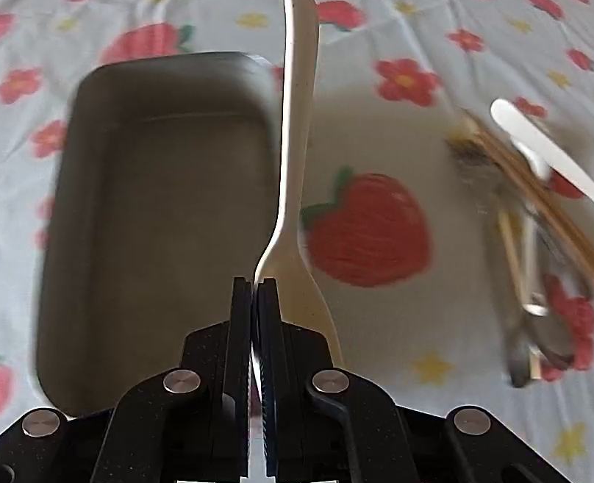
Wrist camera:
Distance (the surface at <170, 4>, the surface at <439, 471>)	41cm.
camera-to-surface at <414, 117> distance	31cm.
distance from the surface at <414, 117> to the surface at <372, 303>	15cm.
